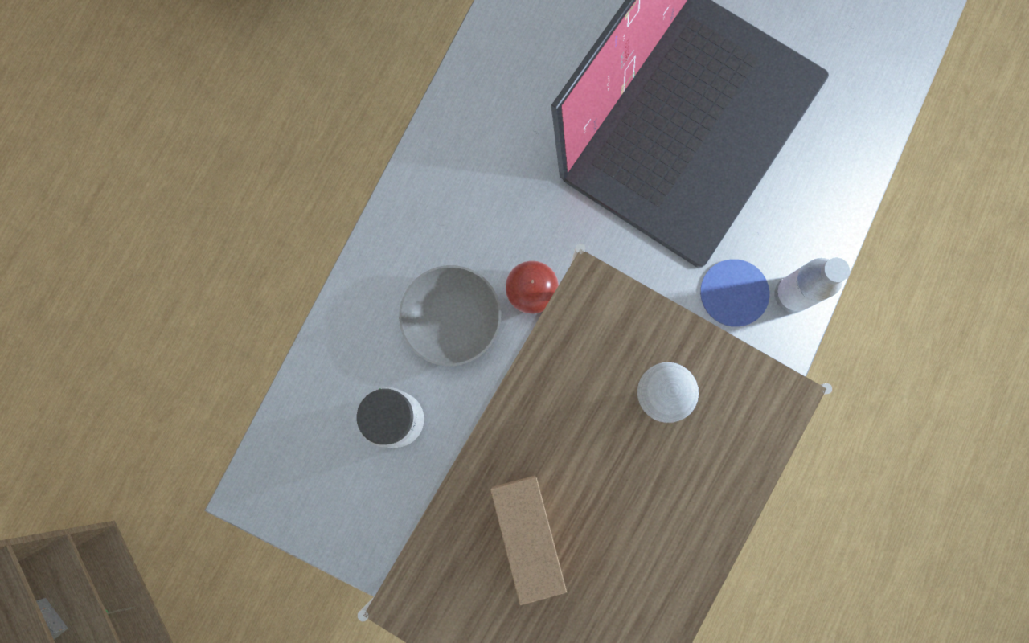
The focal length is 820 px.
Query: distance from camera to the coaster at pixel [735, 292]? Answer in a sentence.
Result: It's about 1113 mm away.
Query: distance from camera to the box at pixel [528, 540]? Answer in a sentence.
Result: It's about 720 mm away.
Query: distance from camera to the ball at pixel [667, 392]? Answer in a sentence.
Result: It's about 744 mm away.
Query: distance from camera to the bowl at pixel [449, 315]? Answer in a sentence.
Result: It's about 1109 mm away.
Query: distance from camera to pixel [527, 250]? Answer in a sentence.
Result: It's about 1127 mm away.
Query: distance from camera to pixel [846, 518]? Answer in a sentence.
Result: It's about 1869 mm away.
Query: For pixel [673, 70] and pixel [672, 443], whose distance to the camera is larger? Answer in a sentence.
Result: I think pixel [673, 70].
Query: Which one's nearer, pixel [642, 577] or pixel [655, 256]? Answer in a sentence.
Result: I'd say pixel [642, 577].
